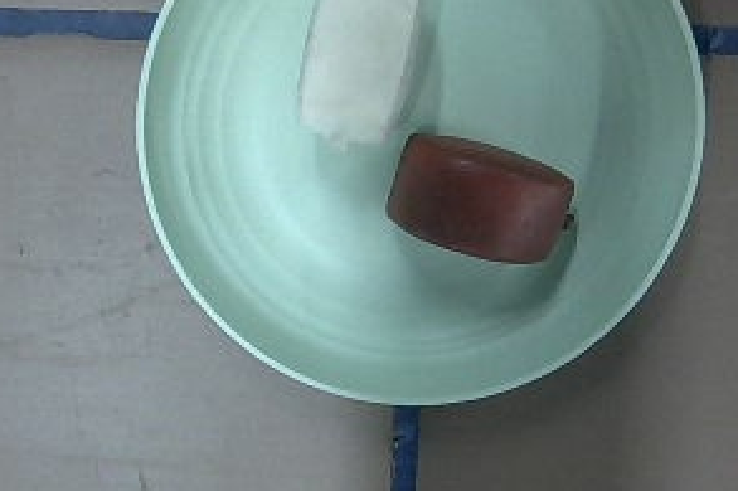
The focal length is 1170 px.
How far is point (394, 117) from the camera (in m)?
0.394
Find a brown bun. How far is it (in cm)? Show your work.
Pixel: (479, 197)
Edge pixels: (397, 176), (568, 228)
Size in pixels = √((568 - 397)² + (228 - 176)²) = 179 px
True size ≈ 6.3 cm
Depth = focal length · true size / size in pixels = 1170 · 6.3 / 179 = 41.2 cm
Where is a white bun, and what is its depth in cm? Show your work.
Pixel: (371, 44)
Edge pixels: (309, 38), (420, 59)
Size in pixels = √((420 - 309)² + (59 - 38)²) = 113 px
True size ≈ 3.9 cm
Depth = focal length · true size / size in pixels = 1170 · 3.9 / 113 = 40.4 cm
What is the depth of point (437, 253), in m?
0.444
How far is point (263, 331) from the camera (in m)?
0.437
